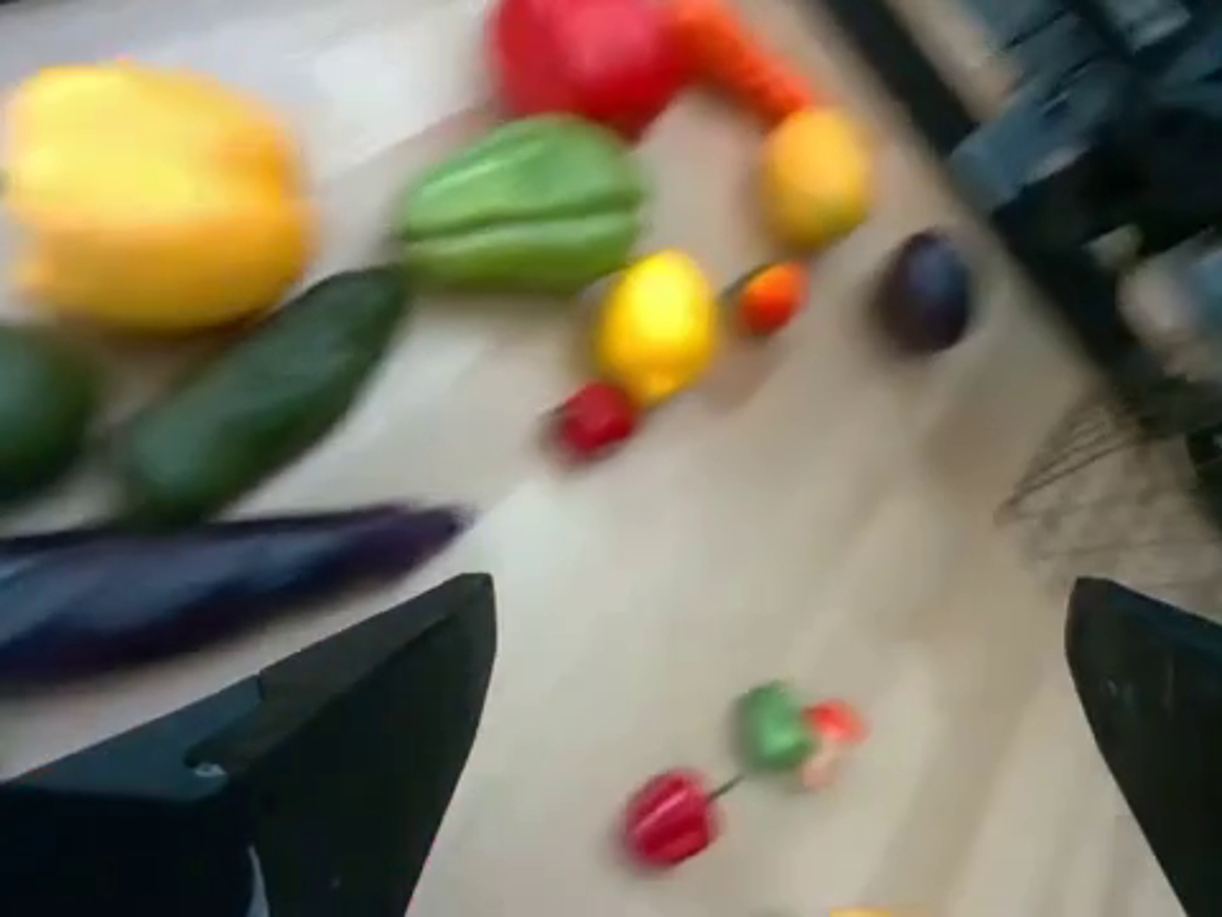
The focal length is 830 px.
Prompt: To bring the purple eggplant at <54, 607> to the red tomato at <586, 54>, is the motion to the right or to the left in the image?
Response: right

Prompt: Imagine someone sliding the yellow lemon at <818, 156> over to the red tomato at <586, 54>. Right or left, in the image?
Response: left

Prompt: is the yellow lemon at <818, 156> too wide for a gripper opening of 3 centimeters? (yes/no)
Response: yes

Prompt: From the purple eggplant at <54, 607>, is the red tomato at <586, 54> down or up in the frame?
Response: up

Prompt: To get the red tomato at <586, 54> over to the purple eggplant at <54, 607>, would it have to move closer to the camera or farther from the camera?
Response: closer

